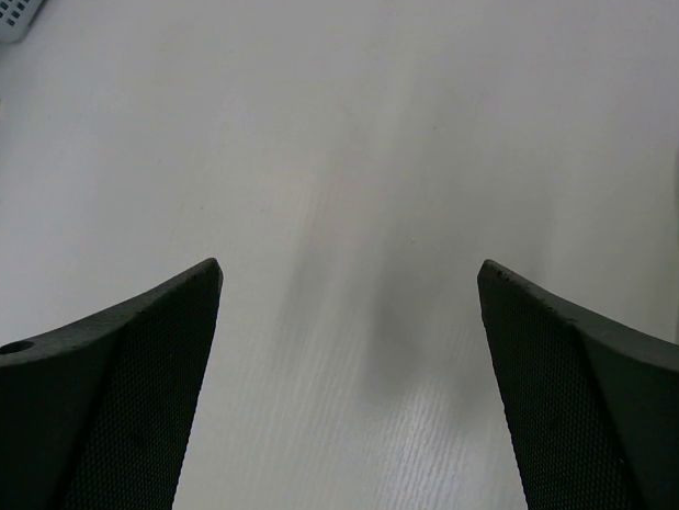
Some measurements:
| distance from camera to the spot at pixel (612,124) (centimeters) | 26 |
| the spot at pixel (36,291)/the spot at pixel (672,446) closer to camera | spot at pixel (672,446) |
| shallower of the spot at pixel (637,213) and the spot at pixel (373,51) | spot at pixel (637,213) |
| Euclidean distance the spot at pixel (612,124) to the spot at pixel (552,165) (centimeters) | 4 |
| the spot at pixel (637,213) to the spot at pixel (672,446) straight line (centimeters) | 22 |
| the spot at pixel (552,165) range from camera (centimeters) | 26 |
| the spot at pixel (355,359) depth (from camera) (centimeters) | 26 |
